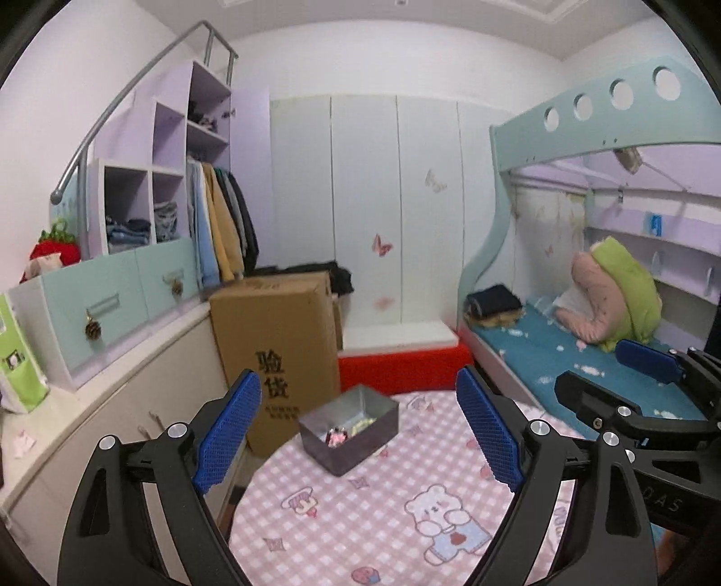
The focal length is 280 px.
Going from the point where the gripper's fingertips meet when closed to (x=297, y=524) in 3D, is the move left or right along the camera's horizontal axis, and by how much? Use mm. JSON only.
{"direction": "left", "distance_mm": 75}

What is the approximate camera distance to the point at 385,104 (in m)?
1.38

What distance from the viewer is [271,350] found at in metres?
1.00

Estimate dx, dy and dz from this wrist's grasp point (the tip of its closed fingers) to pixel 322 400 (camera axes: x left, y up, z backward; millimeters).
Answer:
(135, -371, -948)

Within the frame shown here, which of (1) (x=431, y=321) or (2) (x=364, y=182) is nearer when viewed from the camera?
(2) (x=364, y=182)

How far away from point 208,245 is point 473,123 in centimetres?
167.8

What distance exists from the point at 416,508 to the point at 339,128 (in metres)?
1.72

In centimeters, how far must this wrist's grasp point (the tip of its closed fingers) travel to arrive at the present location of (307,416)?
32.9

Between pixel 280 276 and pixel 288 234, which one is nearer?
pixel 280 276

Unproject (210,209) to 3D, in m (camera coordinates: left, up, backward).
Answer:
(0.626, 0.392, -1.038)

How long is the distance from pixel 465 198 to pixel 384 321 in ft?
3.07

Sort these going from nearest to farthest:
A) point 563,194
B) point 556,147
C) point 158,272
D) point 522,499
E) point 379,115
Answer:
point 522,499 → point 158,272 → point 556,147 → point 379,115 → point 563,194

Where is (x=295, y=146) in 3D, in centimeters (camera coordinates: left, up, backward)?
(35.5, 90.9, -143.8)

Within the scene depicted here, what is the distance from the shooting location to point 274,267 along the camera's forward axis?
157.8 cm

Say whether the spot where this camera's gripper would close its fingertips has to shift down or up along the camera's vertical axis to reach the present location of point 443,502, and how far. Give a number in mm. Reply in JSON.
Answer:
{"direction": "down", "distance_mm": 238}

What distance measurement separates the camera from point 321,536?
0.25m

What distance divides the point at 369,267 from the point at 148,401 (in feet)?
4.44

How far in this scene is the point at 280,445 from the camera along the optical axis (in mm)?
1146

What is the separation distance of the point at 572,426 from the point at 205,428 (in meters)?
1.03

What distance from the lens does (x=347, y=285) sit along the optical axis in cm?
151.6

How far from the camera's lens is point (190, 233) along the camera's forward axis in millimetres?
1014

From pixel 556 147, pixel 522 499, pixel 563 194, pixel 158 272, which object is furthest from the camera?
pixel 563 194

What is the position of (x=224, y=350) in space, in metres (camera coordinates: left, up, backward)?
(0.520, -0.196, -1.010)

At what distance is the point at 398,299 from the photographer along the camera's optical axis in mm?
1720

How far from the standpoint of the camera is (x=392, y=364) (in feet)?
4.70

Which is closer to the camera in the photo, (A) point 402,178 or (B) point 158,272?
(B) point 158,272

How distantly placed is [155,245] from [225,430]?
976 mm
